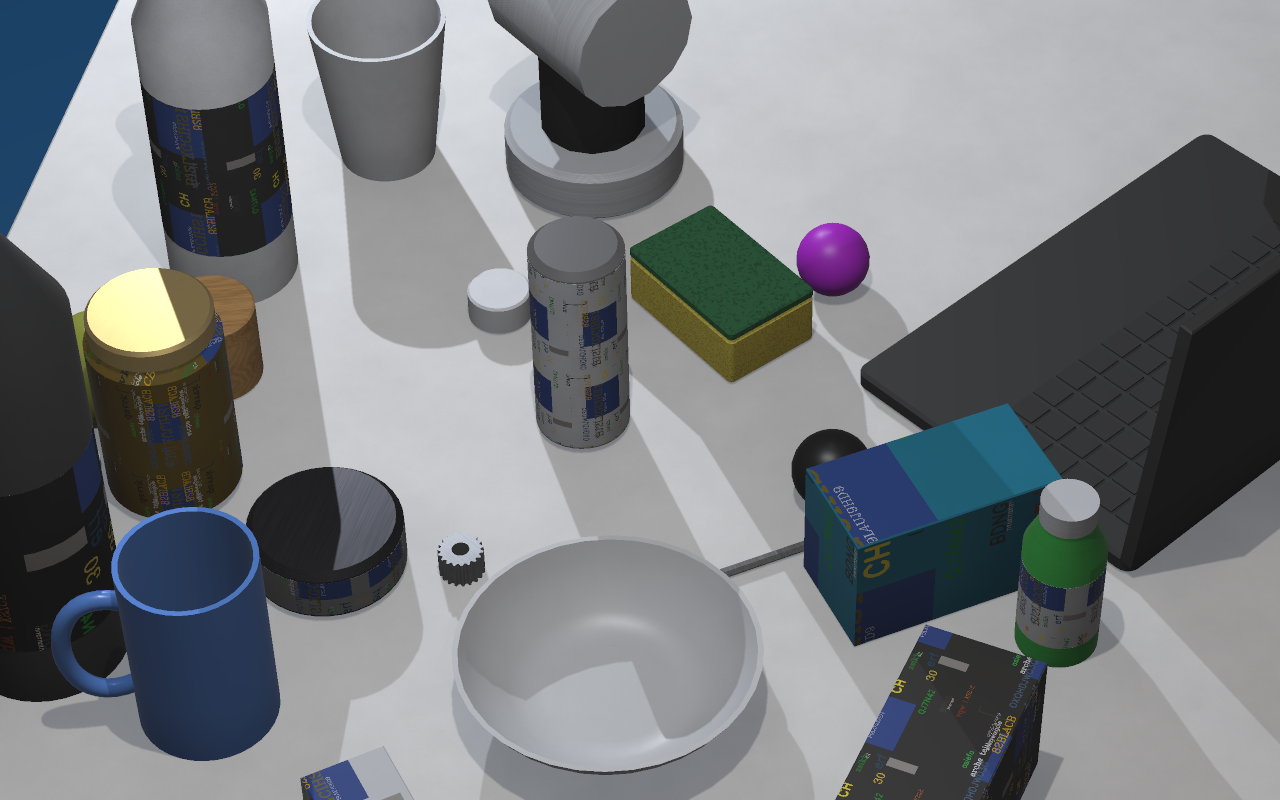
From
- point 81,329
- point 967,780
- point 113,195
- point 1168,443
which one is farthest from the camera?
point 113,195

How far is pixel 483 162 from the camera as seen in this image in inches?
80.70

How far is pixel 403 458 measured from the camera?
1.87 meters

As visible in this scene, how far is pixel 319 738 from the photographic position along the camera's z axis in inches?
68.02

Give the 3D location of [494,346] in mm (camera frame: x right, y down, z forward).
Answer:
(-84, -31, 1934)

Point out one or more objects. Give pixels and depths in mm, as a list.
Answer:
- box (923, 522): 1723 mm
- bowl (607, 654): 1759 mm

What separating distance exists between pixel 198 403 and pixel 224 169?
0.17 m

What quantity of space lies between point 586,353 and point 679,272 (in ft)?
0.40

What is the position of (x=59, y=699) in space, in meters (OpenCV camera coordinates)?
(-0.304, 0.157, 1.750)

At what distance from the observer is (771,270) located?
75.44 inches

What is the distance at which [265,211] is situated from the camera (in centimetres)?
192.4

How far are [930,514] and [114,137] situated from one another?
2.062 feet

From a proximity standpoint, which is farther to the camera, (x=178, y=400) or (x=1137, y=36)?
(x=1137, y=36)

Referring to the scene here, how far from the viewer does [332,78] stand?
198.2cm

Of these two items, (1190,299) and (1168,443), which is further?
(1190,299)

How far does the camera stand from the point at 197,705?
66.43 inches

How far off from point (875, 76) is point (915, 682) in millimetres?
572

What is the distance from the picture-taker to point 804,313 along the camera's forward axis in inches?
75.27
